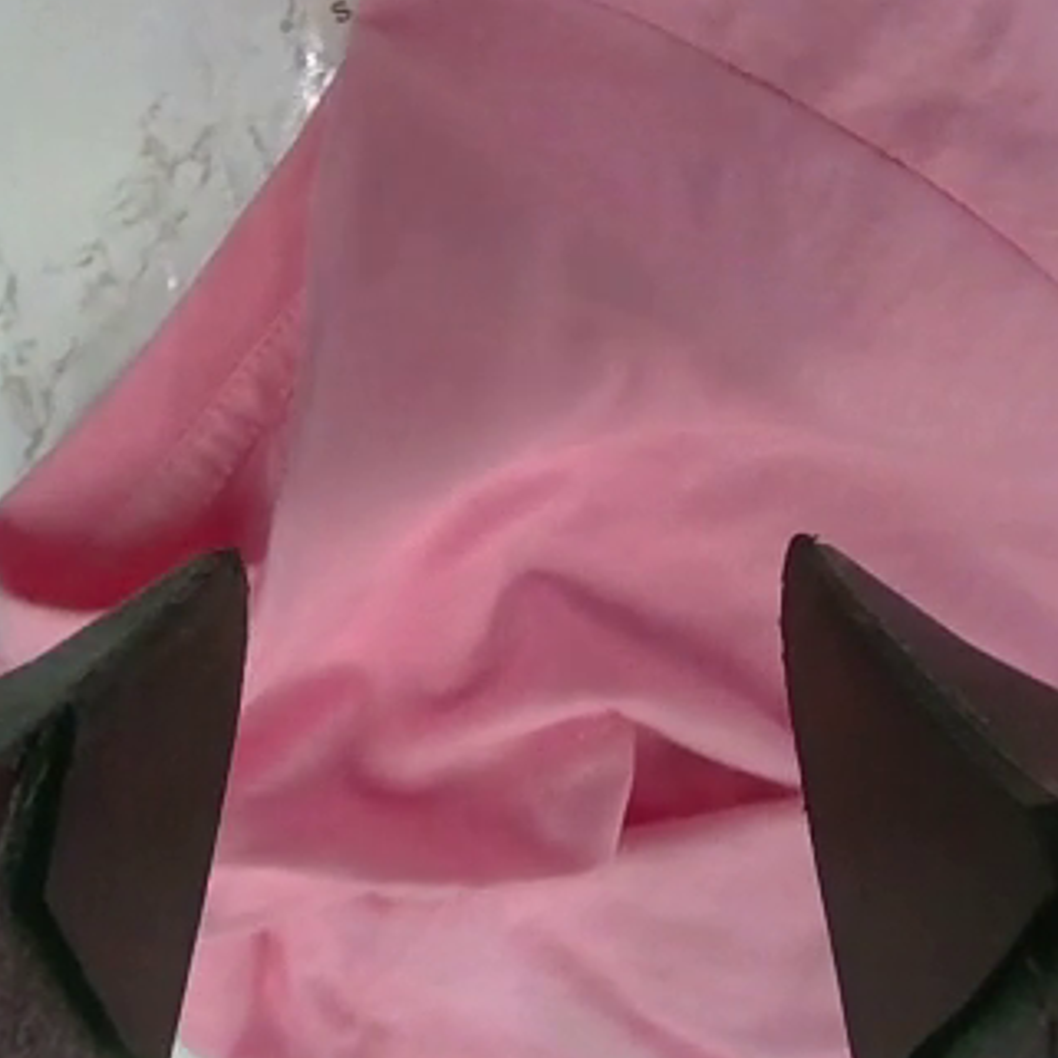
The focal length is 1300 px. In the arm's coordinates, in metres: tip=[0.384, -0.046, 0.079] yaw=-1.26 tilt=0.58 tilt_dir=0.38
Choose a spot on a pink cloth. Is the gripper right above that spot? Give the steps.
Pink cloth: at (940, 110)
Where the gripper would land: (529, 435)
Error right in the image ≈ 0.061 m
Error up in the image ≈ 0.049 m
Image right, in the arm's axes = (cos(yaw), sin(yaw)) = (cos(-1.26), sin(-1.26)) = (0.306, -0.952)
Image up, in the arm's axes = (-sin(yaw), cos(yaw)) = (0.952, 0.306)
Move = error right × image right + error up × image up = 0.061 × (0.306, -0.952) + 0.049 × (0.952, 0.306) = (0.065, -0.043) m
Goal = tip + move = (0.384, -0.046) + (0.065, -0.043) = (0.449, -0.089) m
Distance to move = √(0.065² + (-0.043)²) = 0.078 m
Lined up (within 0.02 m)? 0.078 ≥ 0.02, so no
